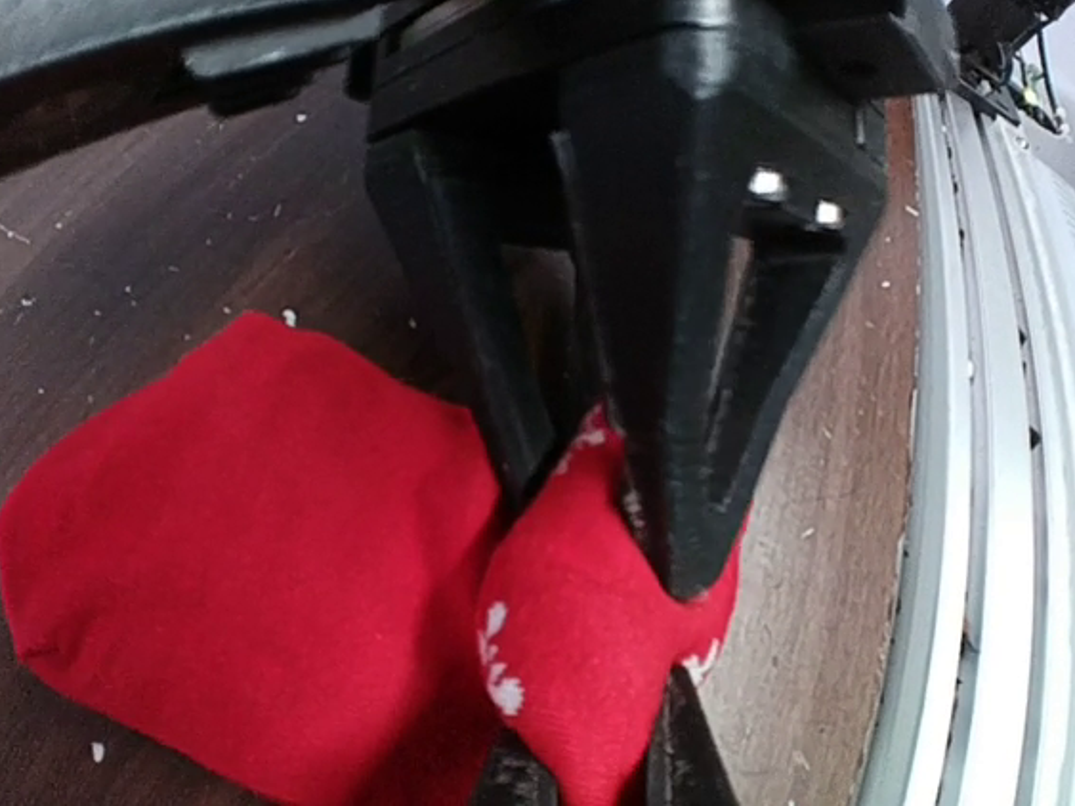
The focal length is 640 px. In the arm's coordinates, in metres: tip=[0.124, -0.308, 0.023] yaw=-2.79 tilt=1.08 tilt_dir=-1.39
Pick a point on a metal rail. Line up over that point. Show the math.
Metal rail: at (963, 463)
Going straight down, the gripper lands at: (602, 693)
Error right in the picture ≈ 0.116 m
Error up in the picture ≈ 0.063 m
Picture right, in the arm's axes = (cos(yaw), sin(yaw)) = (cos(-2.79), sin(-2.79)) = (-0.939, -0.344)
Picture up, in the arm's axes = (-sin(yaw), cos(yaw)) = (0.344, -0.939)
Move = error right × picture right + error up × picture up = 0.116 × (-0.939, -0.344) + 0.063 × (0.344, -0.939) = (-0.087, -0.099) m
Goal = tip + move = (0.124, -0.308) + (-0.087, -0.099) = (0.037, -0.407) m
Length of the move = √((-0.087)² + (-0.099)²) = 0.132 m
Lined up to begin with (within 0.02 m)? 0.132 ≥ 0.02, so no
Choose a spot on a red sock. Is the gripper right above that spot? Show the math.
Red sock: at (254, 522)
Going straight down, the gripper lands at: (602, 693)
Error right in the picture ≈ -0.060 m
Error up in the picture ≈ 0.022 m
Picture right, in the arm's axes = (cos(yaw), sin(yaw)) = (cos(-2.79), sin(-2.79)) = (-0.939, -0.344)
Picture up, in the arm's axes = (-sin(yaw), cos(yaw)) = (0.344, -0.939)
Move = error right × picture right + error up × picture up = -0.060 × (-0.939, -0.344) + 0.022 × (0.344, -0.939) = (0.064, 0.000) m
Goal = tip + move = (0.124, -0.308) + (0.064, 0.000) = (0.188, -0.308) m
Length of the move = √(0.064² + 0.000²) = 0.064 m
Lined up (within 0.02 m)? 0.064 ≥ 0.02, so no
